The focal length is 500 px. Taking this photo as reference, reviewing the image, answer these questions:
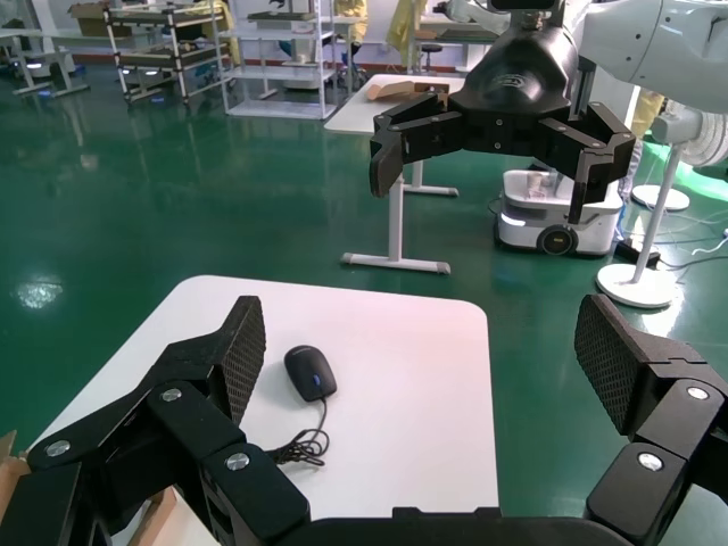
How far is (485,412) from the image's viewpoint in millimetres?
715

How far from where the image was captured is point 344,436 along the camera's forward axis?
0.679 m

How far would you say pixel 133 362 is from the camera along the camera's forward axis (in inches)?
31.94

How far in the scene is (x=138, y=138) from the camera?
4.621 m

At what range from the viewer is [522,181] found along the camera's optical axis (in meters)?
3.018

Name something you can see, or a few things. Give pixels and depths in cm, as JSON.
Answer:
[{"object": "mouse", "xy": [309, 371], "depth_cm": 73.1}]

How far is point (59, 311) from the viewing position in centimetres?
248.5

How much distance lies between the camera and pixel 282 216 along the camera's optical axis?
132.16 inches

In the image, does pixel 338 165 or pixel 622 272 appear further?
pixel 338 165

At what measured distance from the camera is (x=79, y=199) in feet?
11.648

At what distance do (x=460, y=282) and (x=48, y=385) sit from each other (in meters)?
1.949

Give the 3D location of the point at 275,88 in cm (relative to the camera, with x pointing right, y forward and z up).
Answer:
(-104.8, 602.6, 222.0)

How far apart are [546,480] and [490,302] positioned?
1052 mm

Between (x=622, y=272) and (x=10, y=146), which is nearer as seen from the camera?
(x=622, y=272)

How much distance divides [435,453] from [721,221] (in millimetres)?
3330

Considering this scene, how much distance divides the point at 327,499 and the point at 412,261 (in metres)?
2.282

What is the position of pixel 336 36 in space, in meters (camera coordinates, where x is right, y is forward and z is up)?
(-0.286, 5.253, 2.489)

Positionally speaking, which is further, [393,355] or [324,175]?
[324,175]
